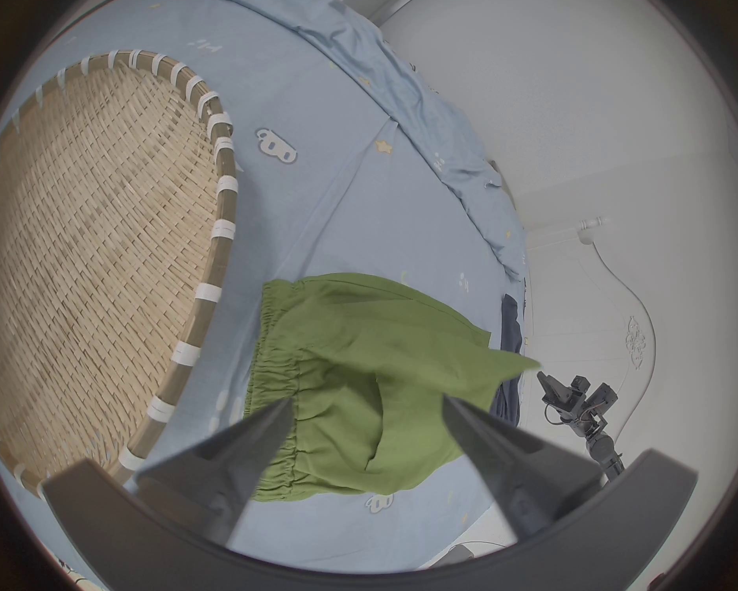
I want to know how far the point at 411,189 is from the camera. about 32.6 cm
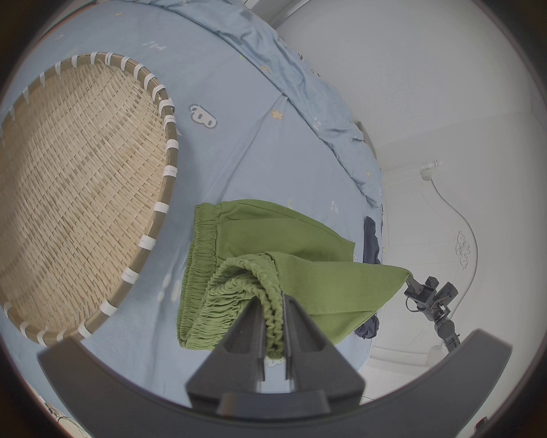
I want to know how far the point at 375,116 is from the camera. about 106.3 cm
